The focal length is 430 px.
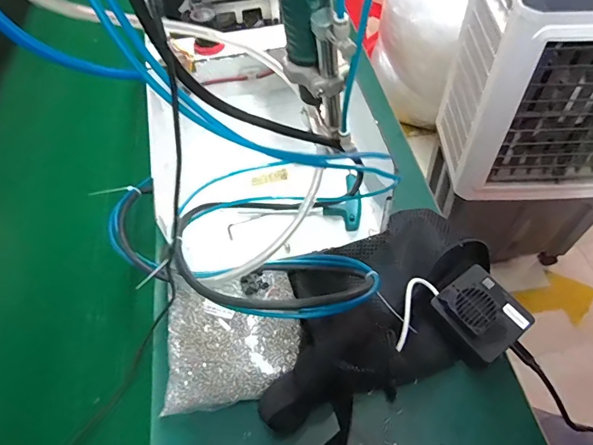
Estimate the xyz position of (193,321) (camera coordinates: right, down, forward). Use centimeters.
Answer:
(-9.5, 9.2, 40.5)

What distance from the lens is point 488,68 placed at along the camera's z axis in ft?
2.616

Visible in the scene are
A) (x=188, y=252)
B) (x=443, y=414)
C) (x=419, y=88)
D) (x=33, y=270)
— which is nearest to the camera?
(x=443, y=414)

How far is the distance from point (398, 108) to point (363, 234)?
3.677 feet

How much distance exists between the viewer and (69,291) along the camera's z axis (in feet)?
3.063

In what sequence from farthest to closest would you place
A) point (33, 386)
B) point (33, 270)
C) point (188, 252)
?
point (33, 270) > point (33, 386) > point (188, 252)

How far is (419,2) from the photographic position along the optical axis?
1170 mm

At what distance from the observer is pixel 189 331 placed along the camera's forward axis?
401mm

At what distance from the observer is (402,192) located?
55.6 centimetres

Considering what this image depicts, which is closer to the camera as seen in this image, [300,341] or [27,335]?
[300,341]

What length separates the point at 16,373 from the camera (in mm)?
773

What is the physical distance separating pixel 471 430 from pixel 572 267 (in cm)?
103.3

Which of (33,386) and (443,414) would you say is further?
(33,386)

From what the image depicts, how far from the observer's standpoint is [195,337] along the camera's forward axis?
0.396m

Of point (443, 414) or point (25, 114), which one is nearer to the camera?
point (443, 414)

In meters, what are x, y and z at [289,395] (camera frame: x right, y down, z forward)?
(-0.005, 0.145, 0.361)

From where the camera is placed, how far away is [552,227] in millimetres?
1064

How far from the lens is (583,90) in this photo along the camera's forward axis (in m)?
0.747

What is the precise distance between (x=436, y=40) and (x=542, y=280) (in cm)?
73.0

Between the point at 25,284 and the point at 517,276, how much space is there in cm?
121.6

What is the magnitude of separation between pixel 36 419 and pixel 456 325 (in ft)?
2.328

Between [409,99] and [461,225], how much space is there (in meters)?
0.521

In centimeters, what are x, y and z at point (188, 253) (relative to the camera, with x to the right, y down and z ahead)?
(-11.6, 3.3, 47.3)
